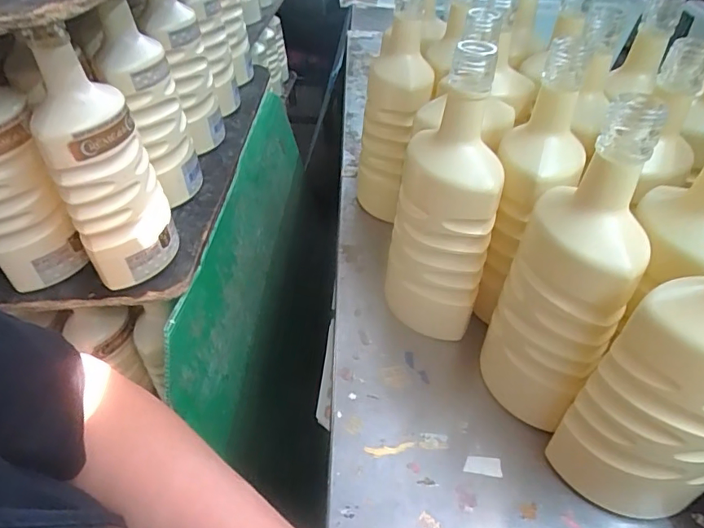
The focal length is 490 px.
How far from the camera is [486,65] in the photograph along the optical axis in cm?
33.6

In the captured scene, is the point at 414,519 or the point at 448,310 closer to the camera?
the point at 414,519

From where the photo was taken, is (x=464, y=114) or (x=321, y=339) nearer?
(x=464, y=114)

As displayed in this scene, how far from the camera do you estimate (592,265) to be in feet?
0.99

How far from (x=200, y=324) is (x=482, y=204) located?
1.071ft

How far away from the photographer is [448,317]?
45.1 centimetres

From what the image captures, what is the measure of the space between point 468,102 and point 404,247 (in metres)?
0.14

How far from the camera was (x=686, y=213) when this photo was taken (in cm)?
31.9

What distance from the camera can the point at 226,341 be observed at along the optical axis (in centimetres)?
59.5

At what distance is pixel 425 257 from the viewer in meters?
0.42

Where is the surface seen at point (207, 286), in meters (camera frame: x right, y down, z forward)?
(-0.161, 0.025, 0.549)

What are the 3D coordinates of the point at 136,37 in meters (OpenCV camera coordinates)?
(-0.208, -0.219, 0.479)

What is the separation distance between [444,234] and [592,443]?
0.18 metres

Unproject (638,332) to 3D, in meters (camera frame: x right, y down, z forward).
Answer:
(0.162, 0.038, 0.279)

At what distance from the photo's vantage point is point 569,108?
1.274 ft

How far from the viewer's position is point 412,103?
0.47m

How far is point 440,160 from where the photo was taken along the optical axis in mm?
378

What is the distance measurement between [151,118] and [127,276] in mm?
167

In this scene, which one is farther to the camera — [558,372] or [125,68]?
[125,68]

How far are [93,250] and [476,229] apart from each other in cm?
34.1

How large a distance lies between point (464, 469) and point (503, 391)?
0.235 feet

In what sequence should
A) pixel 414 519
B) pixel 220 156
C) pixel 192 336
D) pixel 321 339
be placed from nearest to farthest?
pixel 414 519 → pixel 192 336 → pixel 220 156 → pixel 321 339

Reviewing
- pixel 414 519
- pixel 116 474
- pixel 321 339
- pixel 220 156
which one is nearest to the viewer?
pixel 116 474
